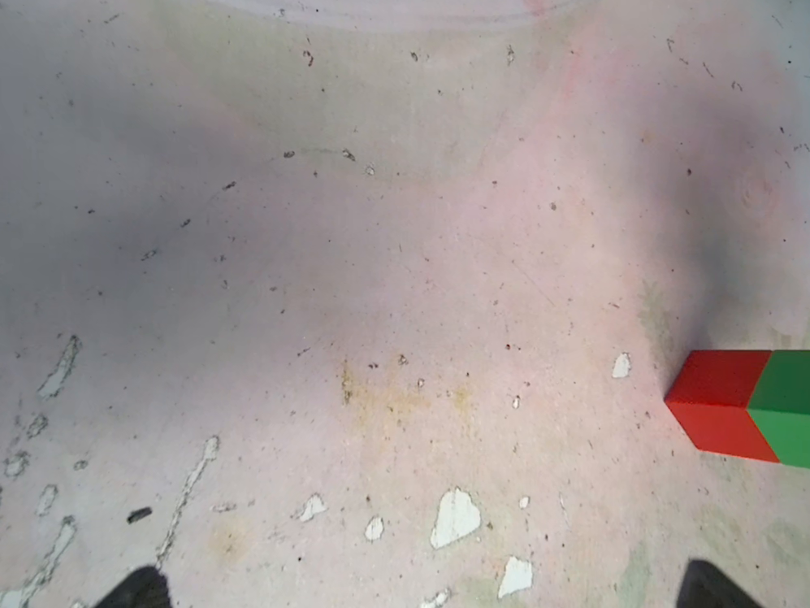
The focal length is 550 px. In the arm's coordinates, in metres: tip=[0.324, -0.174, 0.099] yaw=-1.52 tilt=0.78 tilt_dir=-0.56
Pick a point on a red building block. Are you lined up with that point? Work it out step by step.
Red building block: at (707, 400)
Spot straight below the gripper: (283, 471)
Gap right in the image: about 0.176 m
Gap up in the image: about 0.013 m
Image right, in the arm's axes = (cos(yaw), sin(yaw)) = (cos(-1.52), sin(-1.52)) = (0.051, -0.999)
Image up, in the arm's axes = (-sin(yaw), cos(yaw)) = (0.999, 0.051)
Move = gap right * image right + gap up * image up = 0.176 * (0.051, -0.999) + 0.013 * (0.999, 0.051) = (0.022, -0.175) m
Target = tip + move = (0.324, -0.174) + (0.022, -0.175) = (0.346, -0.349) m
Distance to move = sqrt(0.022^2 + (-0.175)^2) = 0.176 m
Lined up (within 0.02 m)? 0.176 >= 0.02, so no
